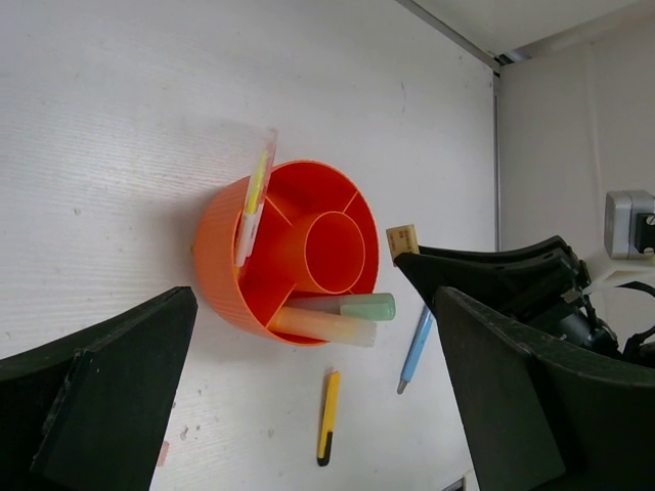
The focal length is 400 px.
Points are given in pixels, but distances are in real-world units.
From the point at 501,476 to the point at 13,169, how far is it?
1.079 ft

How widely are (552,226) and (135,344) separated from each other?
2.551ft

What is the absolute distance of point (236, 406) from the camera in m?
0.374

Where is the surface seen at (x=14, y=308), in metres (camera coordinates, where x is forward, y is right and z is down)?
(0.268, -0.214, 0.039)

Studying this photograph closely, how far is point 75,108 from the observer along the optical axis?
294 millimetres

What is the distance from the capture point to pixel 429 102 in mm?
596

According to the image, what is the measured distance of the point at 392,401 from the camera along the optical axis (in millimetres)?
520

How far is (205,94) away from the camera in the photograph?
0.362 meters

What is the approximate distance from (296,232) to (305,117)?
197 millimetres

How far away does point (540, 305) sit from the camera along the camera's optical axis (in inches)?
10.64

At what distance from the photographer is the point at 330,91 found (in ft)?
1.517

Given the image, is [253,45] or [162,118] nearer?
[162,118]

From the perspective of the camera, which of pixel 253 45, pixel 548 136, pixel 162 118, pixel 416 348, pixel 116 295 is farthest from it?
pixel 548 136

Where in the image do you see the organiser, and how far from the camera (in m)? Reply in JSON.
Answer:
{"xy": [218, 258], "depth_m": 0.289}

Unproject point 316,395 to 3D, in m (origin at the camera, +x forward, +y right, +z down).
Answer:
(0.437, -0.015, 0.158)

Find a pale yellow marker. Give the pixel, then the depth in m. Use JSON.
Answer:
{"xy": [320, 326], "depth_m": 0.321}

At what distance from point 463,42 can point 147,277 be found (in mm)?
631

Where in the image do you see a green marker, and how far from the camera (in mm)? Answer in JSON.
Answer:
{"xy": [355, 306], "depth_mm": 331}

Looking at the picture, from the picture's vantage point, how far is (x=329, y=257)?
0.340 meters

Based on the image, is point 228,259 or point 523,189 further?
point 523,189
